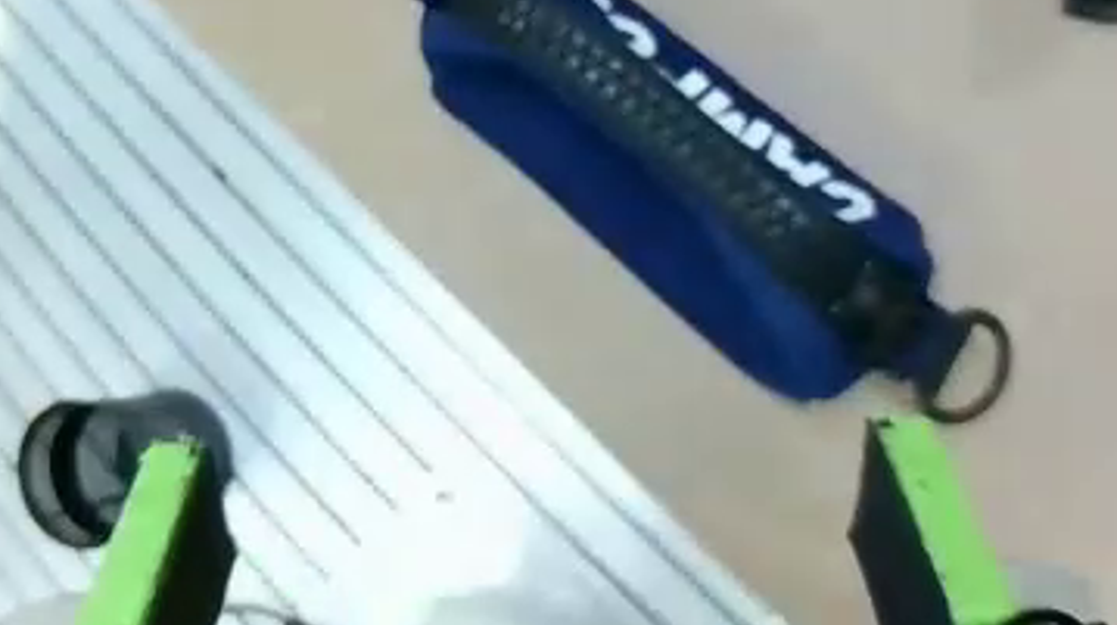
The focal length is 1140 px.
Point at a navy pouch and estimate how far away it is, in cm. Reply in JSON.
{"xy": [676, 150], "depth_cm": 36.2}
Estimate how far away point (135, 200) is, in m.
0.682
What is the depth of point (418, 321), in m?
0.624
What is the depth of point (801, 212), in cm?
35.0
